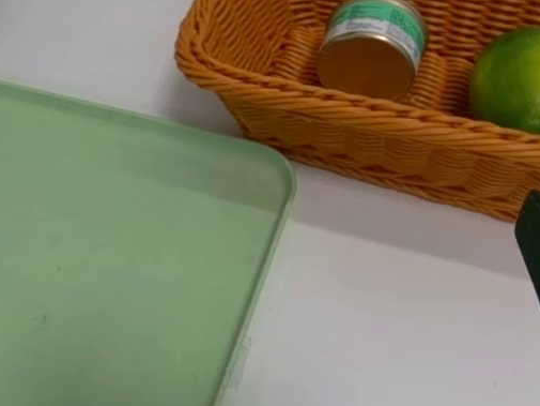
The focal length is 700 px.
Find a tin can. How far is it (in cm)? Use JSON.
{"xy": [375, 31], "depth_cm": 41.8}
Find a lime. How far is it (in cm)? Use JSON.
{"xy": [527, 90], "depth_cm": 39.4}
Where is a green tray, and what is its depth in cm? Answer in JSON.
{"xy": [137, 203], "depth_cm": 43.7}
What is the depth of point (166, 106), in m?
0.49
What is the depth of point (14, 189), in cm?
44.6
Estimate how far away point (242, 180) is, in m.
0.45
